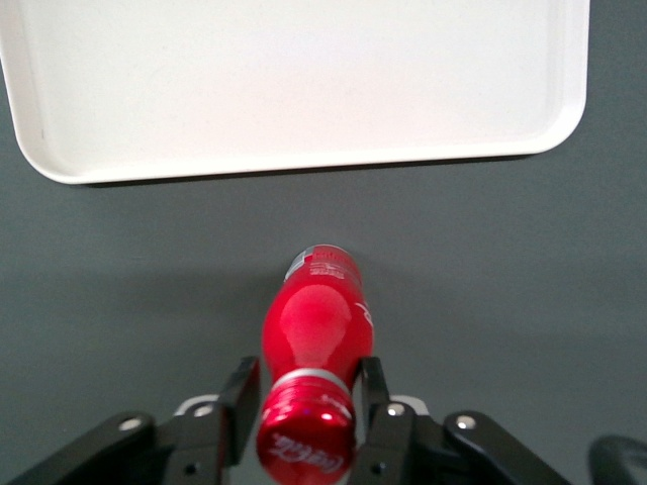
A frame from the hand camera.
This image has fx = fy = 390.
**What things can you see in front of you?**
I can see a red bottle between my black gripper fingers and a pale tray on a grey surface.

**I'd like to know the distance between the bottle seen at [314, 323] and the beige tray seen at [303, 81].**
0.17m

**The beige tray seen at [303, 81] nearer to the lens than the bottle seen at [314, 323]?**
Nope

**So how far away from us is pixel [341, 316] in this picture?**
0.16m

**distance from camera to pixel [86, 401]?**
0.29m

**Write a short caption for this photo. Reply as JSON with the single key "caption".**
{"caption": "A robot gripper around a red bottle near a white tray on a grey surface"}

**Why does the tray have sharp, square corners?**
It doesn't; its corners are rounded.

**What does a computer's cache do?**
It keeps recently or frequently used data close at hand so it can be accessed faster.

